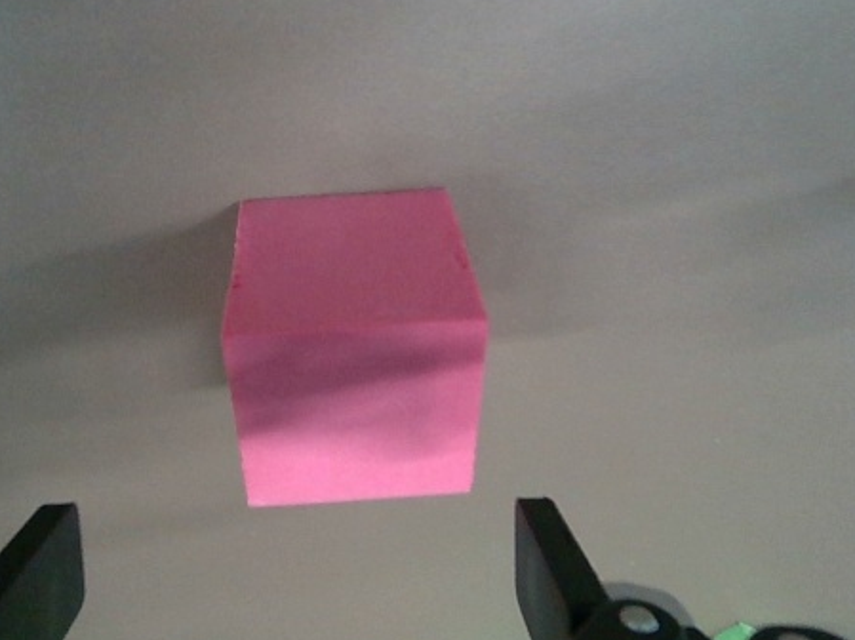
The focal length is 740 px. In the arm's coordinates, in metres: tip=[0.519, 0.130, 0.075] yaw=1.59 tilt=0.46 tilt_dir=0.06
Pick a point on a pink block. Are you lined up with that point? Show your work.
Pink block: at (355, 370)
Spot straight below the gripper: (301, 447)
Gap right in the image ≈ 0.012 m
Gap up in the image ≈ 0.024 m
Image right, in the arm's axes = (cos(yaw), sin(yaw)) = (cos(1.59), sin(1.59)) = (-0.019, 1.000)
Image up, in the arm's axes = (-sin(yaw), cos(yaw)) = (-1.000, -0.019)
Move = gap right × image right + gap up × image up = 0.012 × (-0.019, 1.000) + 0.024 × (-1.000, -0.019) = (-0.024, 0.012) m
Target = tip + move = (0.519, 0.130) + (-0.024, 0.012) = (0.495, 0.142) m
Length of the move = √((-0.024)² + 0.012²) = 0.027 m
Lined up (within 0.02 m)? 0.027 ≥ 0.02, so no
